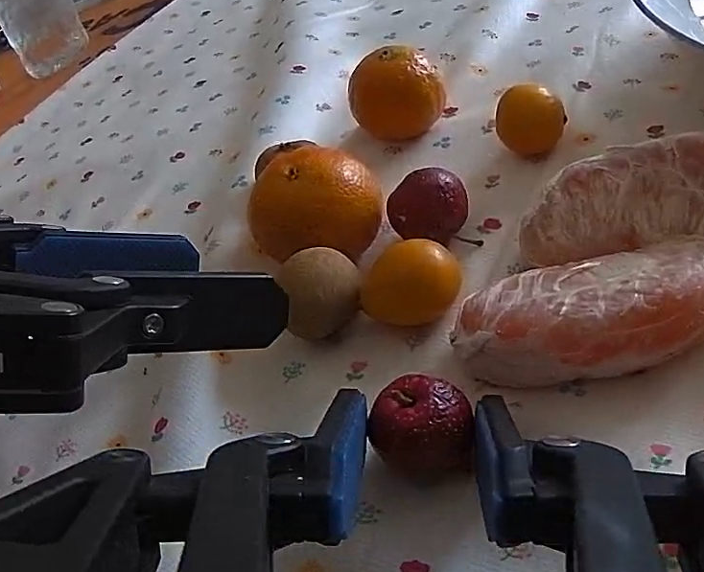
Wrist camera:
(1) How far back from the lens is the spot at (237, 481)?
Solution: Approx. 8.6 cm.
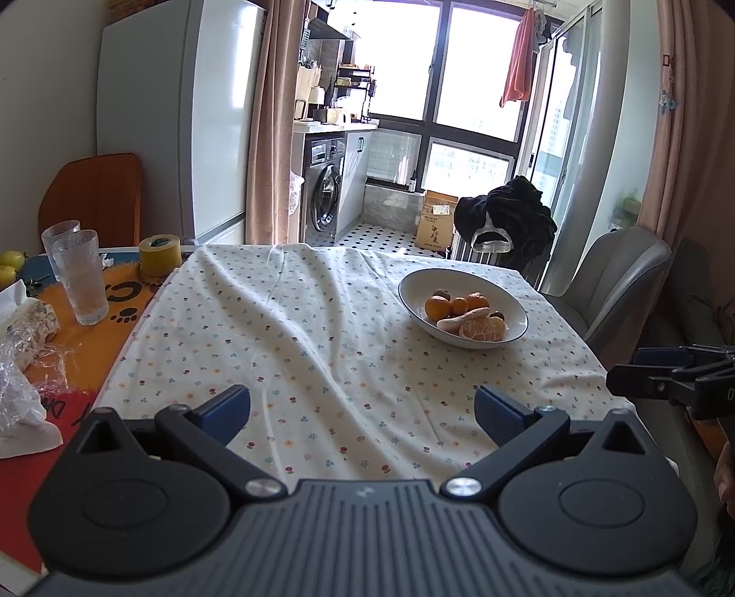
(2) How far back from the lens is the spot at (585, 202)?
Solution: Approx. 117.6 cm.
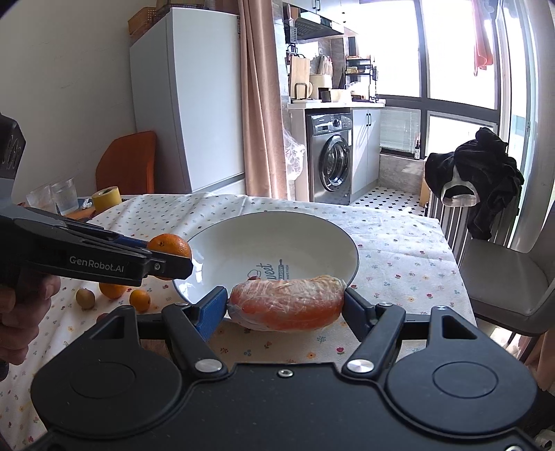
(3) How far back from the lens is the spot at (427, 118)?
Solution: Approx. 213.5 cm.
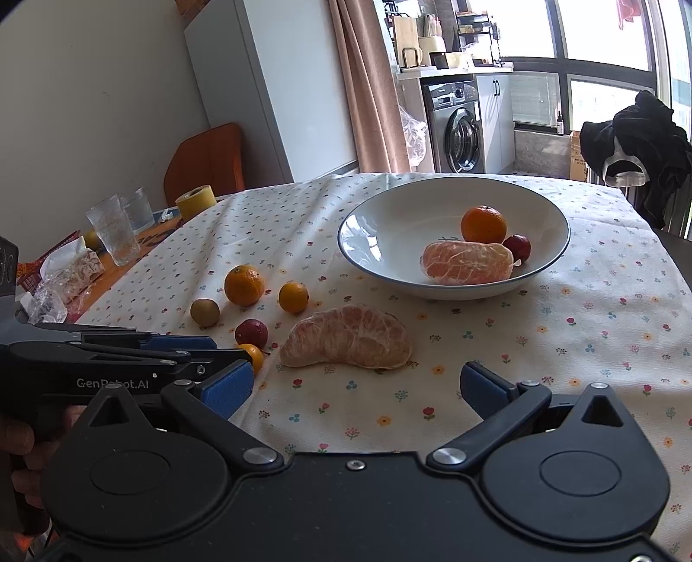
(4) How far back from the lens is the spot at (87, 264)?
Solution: Approx. 45.5 cm.
